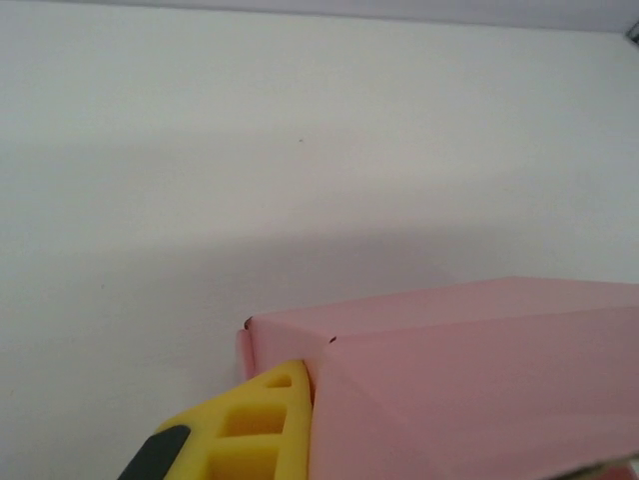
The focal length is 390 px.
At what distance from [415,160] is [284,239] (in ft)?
0.439

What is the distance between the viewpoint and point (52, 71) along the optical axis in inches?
10.60

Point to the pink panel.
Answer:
(479,390)

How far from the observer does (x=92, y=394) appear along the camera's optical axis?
6.74 inches

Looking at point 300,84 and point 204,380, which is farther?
point 300,84

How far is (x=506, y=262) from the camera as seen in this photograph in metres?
0.269

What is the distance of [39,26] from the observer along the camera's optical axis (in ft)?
0.951

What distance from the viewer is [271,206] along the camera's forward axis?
0.819 feet

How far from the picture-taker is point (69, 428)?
0.163m

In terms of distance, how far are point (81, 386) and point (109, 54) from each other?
0.242 m

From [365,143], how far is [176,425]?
0.881ft

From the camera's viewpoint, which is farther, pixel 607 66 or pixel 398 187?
pixel 607 66

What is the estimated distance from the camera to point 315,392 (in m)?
0.077

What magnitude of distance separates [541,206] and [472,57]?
0.198 meters

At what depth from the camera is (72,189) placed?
0.734 feet

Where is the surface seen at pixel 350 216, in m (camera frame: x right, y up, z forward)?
(0.023, 0.016, 0.260)

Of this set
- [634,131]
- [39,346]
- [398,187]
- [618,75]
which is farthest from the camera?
[618,75]

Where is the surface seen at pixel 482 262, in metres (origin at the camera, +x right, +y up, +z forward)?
(0.113, -0.015, 0.264)
